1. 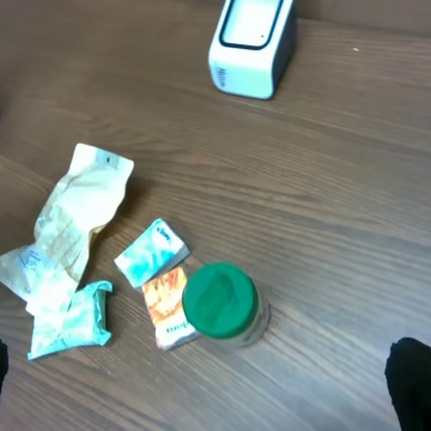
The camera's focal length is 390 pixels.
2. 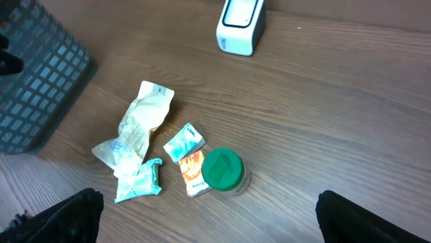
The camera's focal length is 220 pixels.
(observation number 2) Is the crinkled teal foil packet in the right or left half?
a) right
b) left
b) left
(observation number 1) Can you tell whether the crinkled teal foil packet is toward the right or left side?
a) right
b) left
b) left
